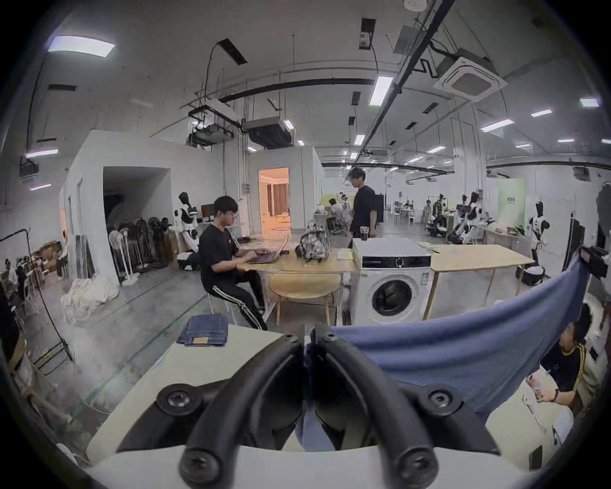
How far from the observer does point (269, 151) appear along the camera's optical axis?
227.79 inches

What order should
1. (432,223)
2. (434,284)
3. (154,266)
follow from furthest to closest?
1. (432,223)
2. (154,266)
3. (434,284)

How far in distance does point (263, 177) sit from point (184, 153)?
10.303 ft

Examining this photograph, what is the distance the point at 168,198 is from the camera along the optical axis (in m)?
3.681

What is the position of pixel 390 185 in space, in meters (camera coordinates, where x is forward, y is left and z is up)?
(7.240, -3.769, 2.656)

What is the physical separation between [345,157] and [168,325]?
8.759m

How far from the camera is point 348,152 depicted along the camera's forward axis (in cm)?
770.1

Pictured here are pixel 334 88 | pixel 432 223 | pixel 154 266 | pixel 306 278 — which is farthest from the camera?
pixel 432 223

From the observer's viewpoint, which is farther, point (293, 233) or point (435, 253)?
point (293, 233)

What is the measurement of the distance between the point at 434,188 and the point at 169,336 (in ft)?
31.130

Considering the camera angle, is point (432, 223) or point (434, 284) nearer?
point (434, 284)

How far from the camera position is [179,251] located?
3.974 meters

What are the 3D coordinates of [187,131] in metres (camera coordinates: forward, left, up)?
(4.181, 3.715, 3.548)

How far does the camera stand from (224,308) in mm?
1888

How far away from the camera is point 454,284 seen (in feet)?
8.001

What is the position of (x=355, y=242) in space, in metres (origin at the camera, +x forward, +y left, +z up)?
(1.624, -0.456, 0.019)

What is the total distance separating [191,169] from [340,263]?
16.741 feet

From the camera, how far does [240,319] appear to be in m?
1.774

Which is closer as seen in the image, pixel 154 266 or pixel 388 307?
pixel 388 307

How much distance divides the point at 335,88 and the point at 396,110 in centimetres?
294.8

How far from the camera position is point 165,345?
131.7 centimetres

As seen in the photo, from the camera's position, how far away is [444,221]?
536.2 cm

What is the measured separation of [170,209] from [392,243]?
4843 mm
